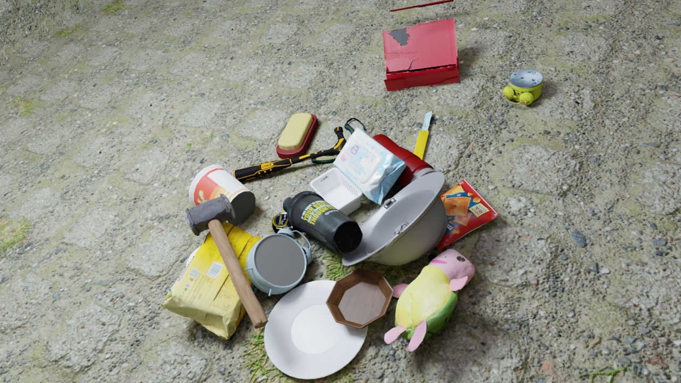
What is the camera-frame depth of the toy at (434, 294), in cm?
89.2
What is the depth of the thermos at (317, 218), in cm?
105.6
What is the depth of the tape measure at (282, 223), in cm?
114.9
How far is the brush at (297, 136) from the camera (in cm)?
137.1
